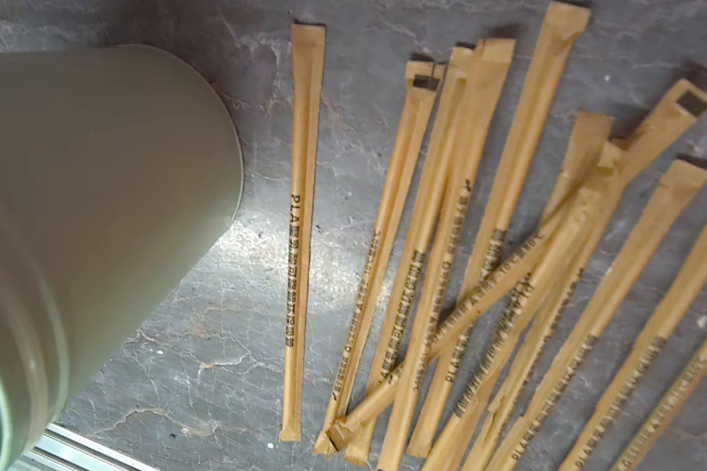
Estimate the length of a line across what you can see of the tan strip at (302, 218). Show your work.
Physical size ≈ 23.8 cm
Opposite edges: (296, 440), (308, 25)
Apparent size = √((308 − 296)² + (440 − 25)²) = 415 px
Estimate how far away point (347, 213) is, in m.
0.23
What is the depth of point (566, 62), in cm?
17.6
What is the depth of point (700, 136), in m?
0.18
